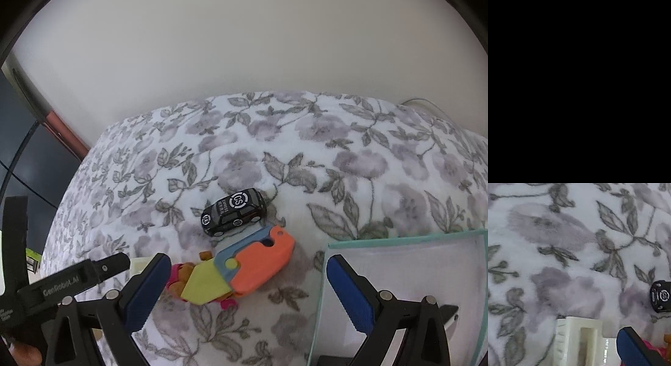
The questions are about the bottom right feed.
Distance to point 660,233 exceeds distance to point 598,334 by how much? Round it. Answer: About 9 centimeters
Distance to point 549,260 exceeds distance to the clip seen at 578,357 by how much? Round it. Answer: About 3 centimeters
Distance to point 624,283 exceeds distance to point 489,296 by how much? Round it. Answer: About 5 centimeters
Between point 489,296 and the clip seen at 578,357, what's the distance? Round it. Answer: About 8 centimeters
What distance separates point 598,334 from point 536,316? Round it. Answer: About 5 centimeters
